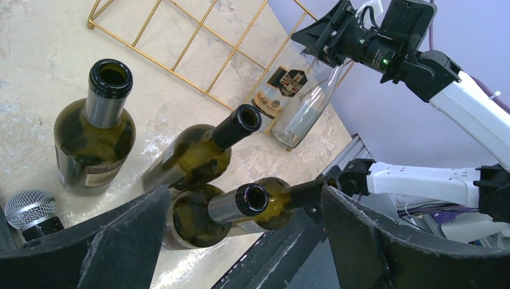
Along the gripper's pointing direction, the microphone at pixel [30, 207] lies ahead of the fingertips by 7.6 centimetres.
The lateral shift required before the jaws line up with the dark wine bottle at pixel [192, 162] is 7.1 centimetres left.
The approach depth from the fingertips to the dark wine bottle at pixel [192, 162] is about 10.8 centimetres.
